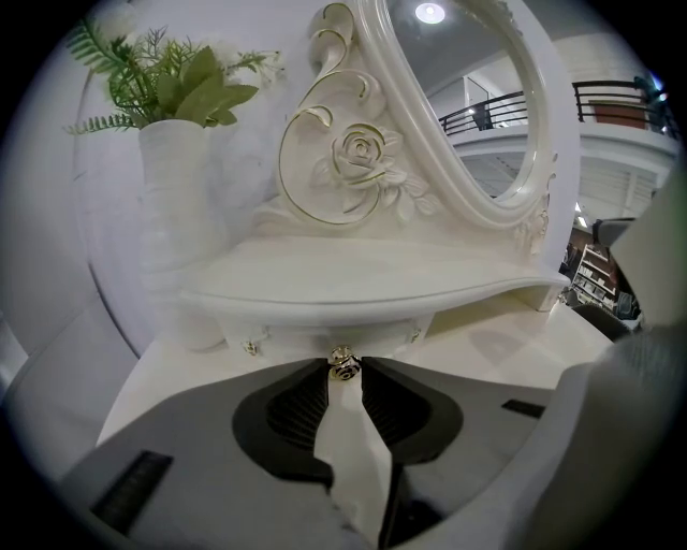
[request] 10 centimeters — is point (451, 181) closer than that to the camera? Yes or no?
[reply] no
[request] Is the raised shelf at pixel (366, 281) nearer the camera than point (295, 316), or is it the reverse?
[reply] The closer one is point (295, 316).
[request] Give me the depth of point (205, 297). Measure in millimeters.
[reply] Its depth is about 68 millimeters.
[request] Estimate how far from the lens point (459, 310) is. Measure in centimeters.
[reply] 22.4 centimeters.
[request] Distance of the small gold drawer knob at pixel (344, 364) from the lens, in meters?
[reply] Approximately 0.102 meters.
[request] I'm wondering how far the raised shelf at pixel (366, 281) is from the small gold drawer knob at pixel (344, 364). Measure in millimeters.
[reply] Best guess: 59 millimeters.
